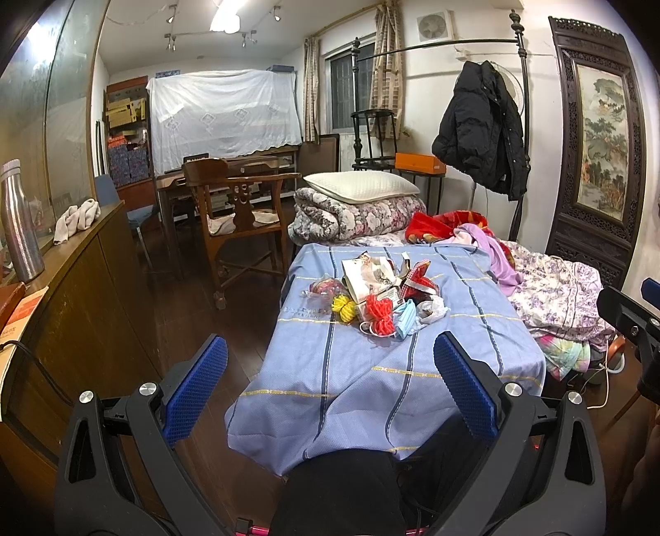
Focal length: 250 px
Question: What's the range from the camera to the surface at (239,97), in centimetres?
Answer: roughly 257.3 cm

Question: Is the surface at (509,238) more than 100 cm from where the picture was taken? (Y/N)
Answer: Y

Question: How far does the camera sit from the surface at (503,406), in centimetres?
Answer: roughly 5.7 cm

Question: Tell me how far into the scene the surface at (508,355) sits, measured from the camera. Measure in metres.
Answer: roughly 0.337 m

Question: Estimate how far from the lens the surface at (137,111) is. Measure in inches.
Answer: roughly 77.9 in

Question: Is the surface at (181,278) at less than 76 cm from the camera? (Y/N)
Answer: N

